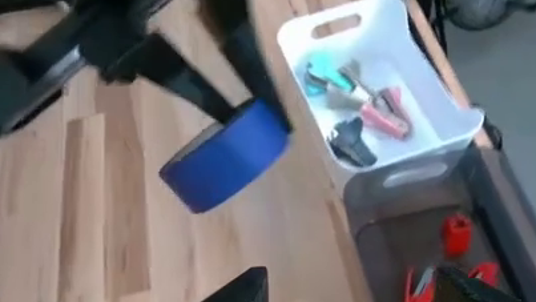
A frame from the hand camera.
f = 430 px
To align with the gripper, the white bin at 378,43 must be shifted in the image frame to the left.
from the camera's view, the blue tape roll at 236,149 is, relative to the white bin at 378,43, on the left.
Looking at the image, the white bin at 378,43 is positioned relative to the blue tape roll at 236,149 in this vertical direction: up.
